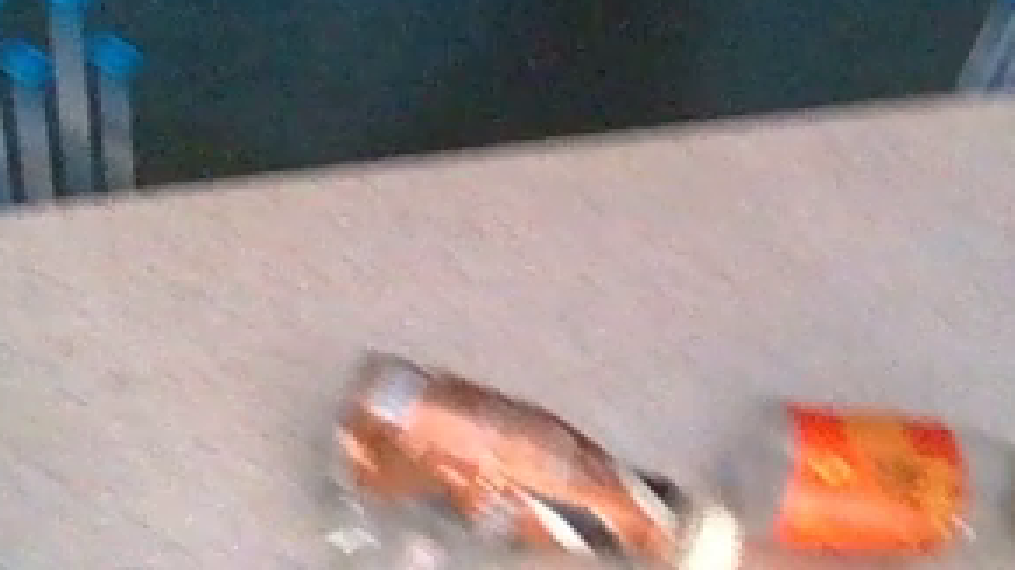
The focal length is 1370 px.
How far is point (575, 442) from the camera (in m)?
0.54
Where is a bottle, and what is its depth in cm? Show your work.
Location: (421, 428)
Opposite edges: (340, 412), (741, 537)
Apparent span = sqrt((741 - 340)^2 + (537 - 412)^2) = 420 px
Physical span ≈ 17.0 cm
Distance = focal length * physical span / apparent span = 1370 * 17.0 / 420 = 55.5 cm
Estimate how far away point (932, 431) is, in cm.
56.6
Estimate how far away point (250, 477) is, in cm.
56.1
